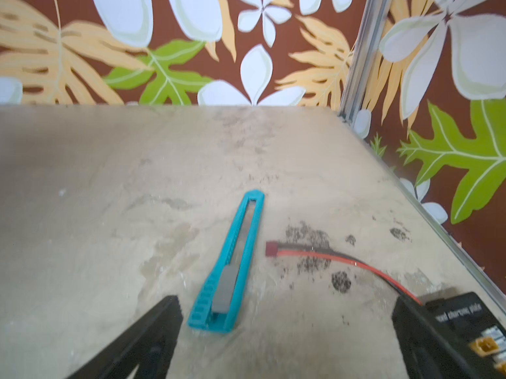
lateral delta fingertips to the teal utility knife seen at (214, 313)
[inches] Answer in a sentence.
Taken left-right from the claw, the teal utility knife is located 2.1 inches left.
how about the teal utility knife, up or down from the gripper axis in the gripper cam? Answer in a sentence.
Per the wrist feed, pointing the jaws at the teal utility knife needs a move down.
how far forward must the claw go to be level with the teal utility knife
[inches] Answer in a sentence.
The approach-axis offset between the TCP and the teal utility knife is 1.7 inches.
